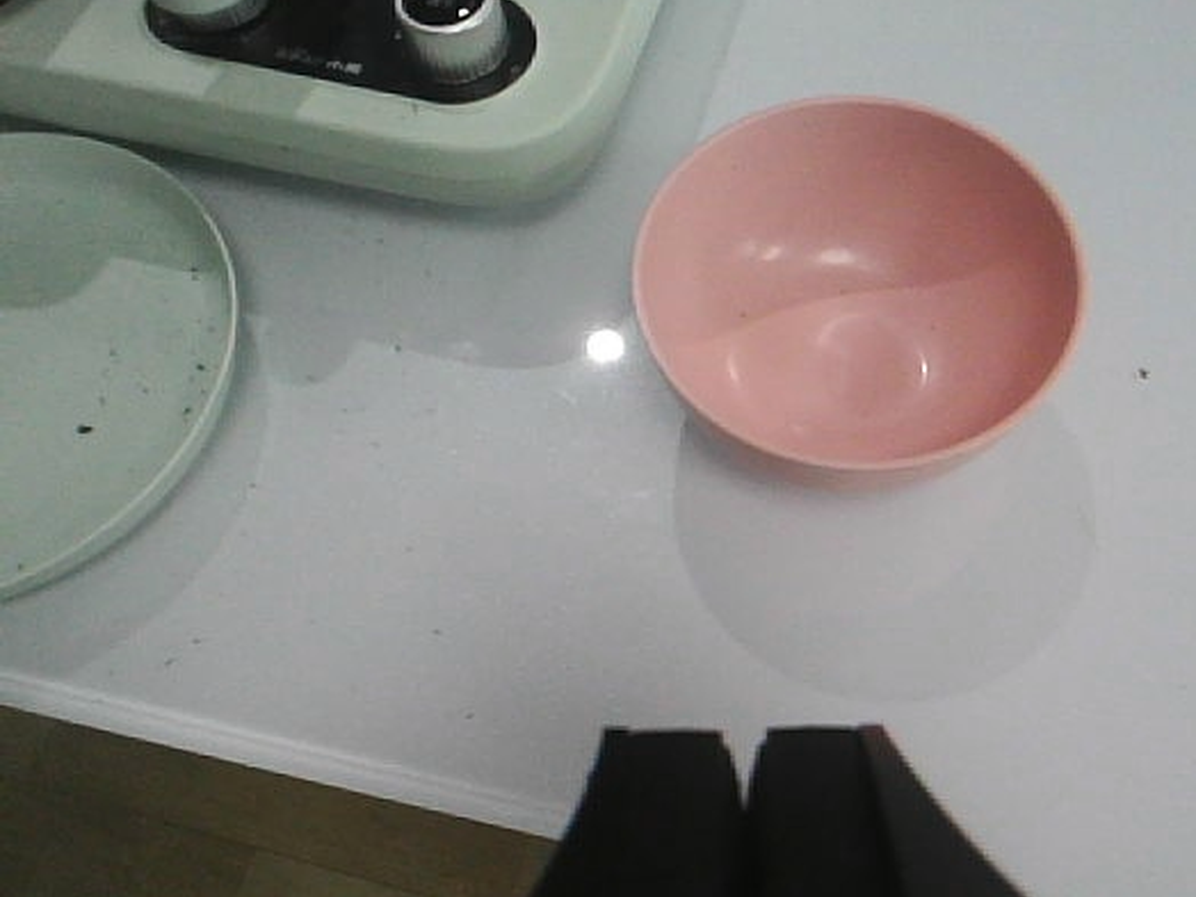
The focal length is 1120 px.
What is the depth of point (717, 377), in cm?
36.5
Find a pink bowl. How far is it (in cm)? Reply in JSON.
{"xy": [854, 286], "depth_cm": 38.7}
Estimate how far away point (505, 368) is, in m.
0.39
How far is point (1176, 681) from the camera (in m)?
0.34
